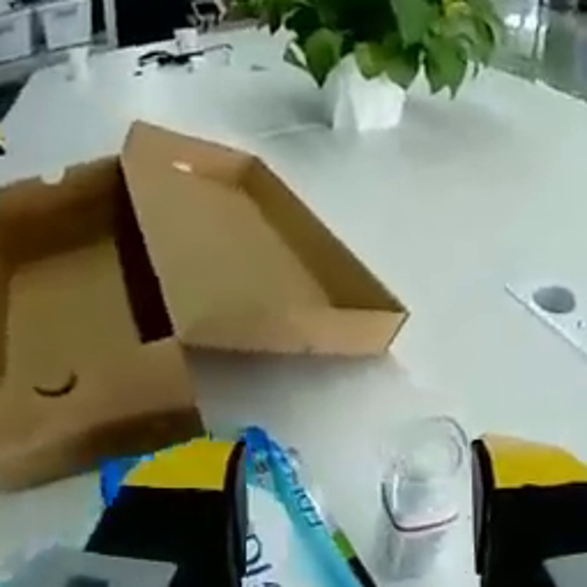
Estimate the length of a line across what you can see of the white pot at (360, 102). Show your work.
Physical span ≈ 13.1 cm
Opposite edges: (324, 83), (397, 123)
Apparent span = √((397 − 324)² + (123 − 83)²) = 83 px
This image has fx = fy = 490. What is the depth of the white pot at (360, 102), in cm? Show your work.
Distance = focal length × physical span / apparent span = 490 × 13.1 / 83 = 77.3 cm
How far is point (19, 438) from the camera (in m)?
0.21
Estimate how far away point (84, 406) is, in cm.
22.5
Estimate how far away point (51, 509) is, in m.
0.22
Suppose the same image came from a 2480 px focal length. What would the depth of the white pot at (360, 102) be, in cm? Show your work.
Distance = focal length × physical span / apparent span = 2480 × 13.1 / 83 = 391.4 cm
